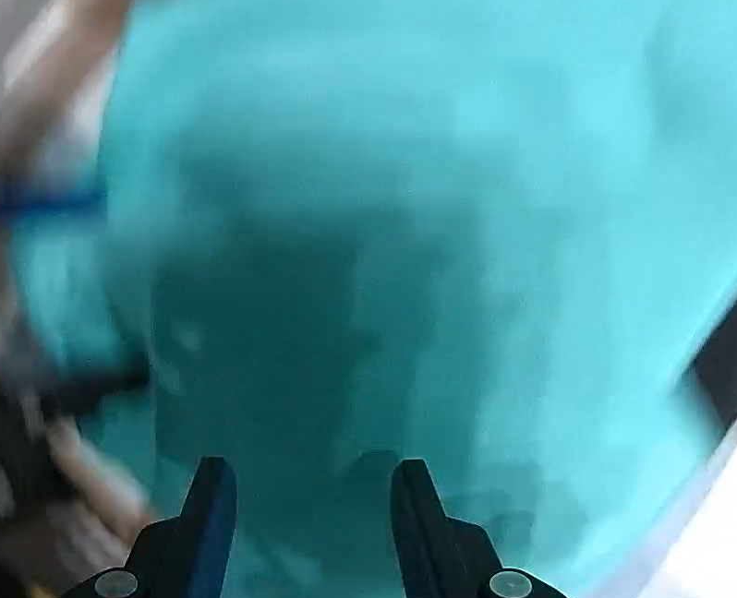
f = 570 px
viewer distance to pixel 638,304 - 0.135 meters
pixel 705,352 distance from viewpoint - 0.133 meters
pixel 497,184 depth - 0.147 meters
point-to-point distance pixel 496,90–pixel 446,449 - 0.098 meters
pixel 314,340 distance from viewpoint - 0.157 meters
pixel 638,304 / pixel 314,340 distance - 0.088 meters
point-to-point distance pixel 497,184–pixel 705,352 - 0.073 meters
